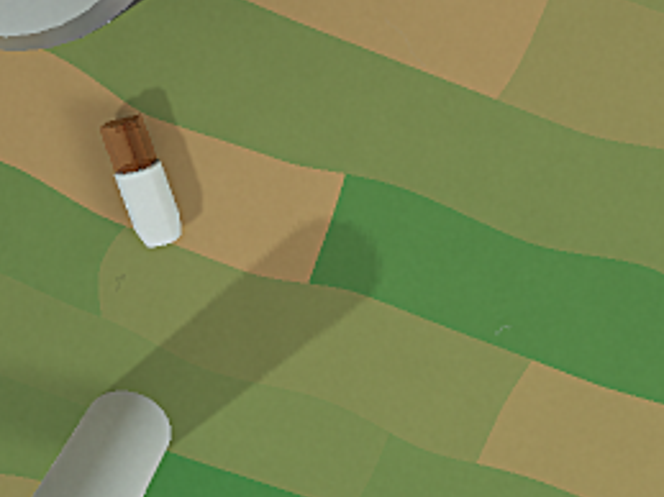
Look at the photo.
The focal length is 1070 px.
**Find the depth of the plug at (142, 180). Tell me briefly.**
Estimated at 331 mm.

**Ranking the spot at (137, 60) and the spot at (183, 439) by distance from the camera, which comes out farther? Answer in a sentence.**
The spot at (183, 439) is further away.

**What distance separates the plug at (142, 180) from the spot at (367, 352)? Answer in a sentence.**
They're about 93 mm apart.

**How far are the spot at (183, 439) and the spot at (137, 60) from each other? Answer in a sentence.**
That's roughly 137 mm.

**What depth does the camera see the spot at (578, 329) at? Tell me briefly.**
Maybe 344 mm.

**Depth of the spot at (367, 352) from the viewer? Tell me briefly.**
Looks like 359 mm.

